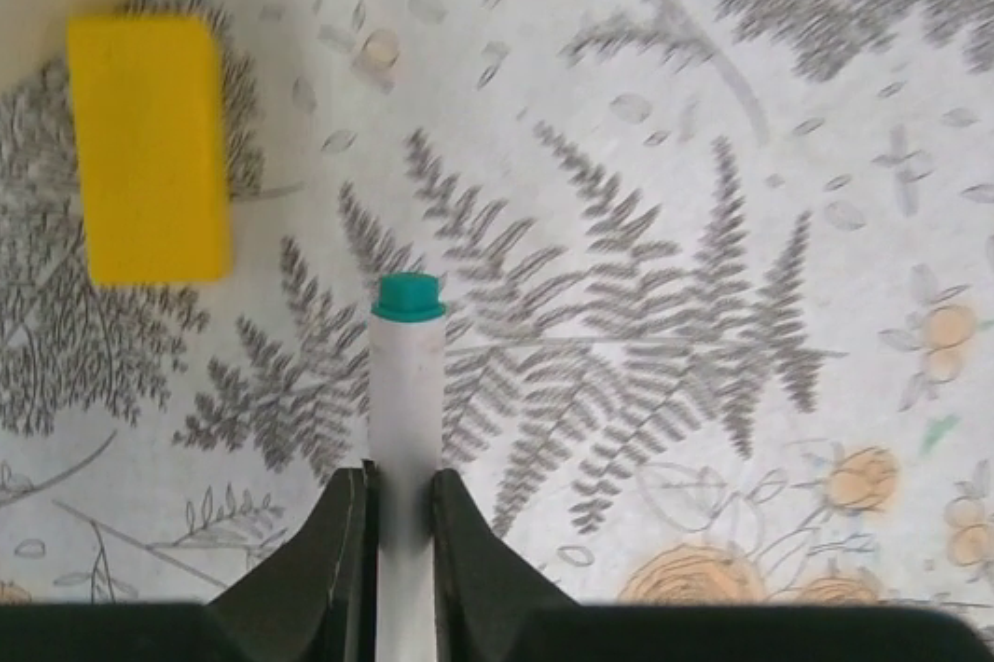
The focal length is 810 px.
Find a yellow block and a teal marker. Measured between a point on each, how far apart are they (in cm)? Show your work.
Yellow block: pixel (153, 148), depth ≈ 15.1 cm
Teal marker: pixel (409, 366), depth ≈ 13.6 cm
Gap in the image plane ≈ 6.4 cm
Depth gap = 15.1 - 13.6 = 1.5 cm
Straight-line distance = √(gap in the image plane² + depth gap²) = √(6.4² + 1.5²) = 6.6 cm
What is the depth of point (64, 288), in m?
0.180
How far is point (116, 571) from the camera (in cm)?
19.3
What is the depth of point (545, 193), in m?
0.186
